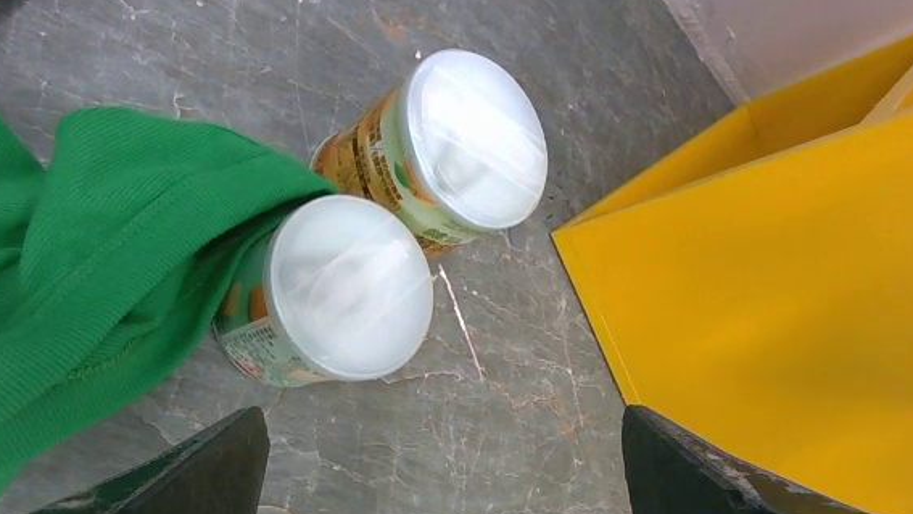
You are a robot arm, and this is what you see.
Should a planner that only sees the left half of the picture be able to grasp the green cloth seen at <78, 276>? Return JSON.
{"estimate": "yes"}
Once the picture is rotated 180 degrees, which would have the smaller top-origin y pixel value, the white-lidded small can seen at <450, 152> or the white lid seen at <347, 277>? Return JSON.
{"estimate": "the white lid"}
